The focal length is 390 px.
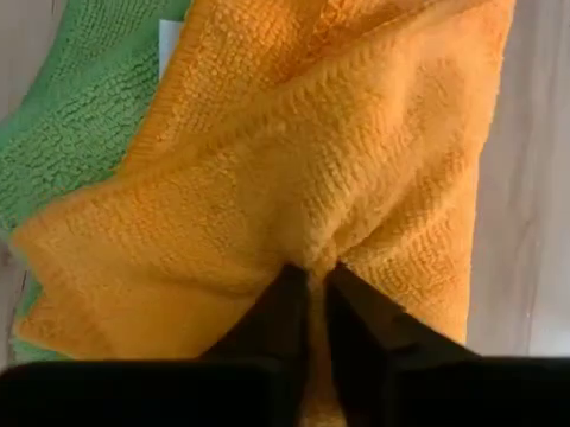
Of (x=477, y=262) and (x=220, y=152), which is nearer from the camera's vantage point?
(x=220, y=152)

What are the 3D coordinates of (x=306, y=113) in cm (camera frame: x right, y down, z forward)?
(0.6, -2.6, 10.1)

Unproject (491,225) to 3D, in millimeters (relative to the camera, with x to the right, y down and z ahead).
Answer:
(78, 5, 145)

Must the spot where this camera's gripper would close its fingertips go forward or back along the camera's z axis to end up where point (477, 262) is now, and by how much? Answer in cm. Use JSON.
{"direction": "forward", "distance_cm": 3.6}

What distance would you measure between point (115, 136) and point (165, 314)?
0.054 metres

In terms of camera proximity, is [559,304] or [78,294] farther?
[559,304]

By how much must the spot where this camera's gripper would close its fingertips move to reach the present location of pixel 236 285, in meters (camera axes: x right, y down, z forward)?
(-0.023, 0.002, 0.001)

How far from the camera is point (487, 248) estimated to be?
145mm

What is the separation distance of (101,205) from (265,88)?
0.181 feet

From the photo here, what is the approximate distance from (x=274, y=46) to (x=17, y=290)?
11.4 centimetres

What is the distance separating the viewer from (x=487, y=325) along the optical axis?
147 mm

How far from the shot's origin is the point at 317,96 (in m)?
0.100

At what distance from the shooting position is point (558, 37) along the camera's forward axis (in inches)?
5.68

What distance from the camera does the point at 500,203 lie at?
0.476 ft

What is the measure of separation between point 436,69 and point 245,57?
2.11 inches

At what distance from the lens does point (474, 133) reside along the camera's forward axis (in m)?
0.112

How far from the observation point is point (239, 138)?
0.345ft

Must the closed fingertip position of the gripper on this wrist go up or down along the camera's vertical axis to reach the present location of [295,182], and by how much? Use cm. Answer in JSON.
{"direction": "up", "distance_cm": 2.7}

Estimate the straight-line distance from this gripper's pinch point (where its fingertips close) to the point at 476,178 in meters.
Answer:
0.057

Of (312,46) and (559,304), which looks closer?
(312,46)

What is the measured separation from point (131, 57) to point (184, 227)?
0.173 feet

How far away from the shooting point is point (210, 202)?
0.354 ft

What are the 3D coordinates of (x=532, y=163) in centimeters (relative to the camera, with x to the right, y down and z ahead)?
(9.4, -1.9, 14.6)

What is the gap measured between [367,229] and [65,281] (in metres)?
0.086

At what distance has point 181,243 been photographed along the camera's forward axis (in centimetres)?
10.8
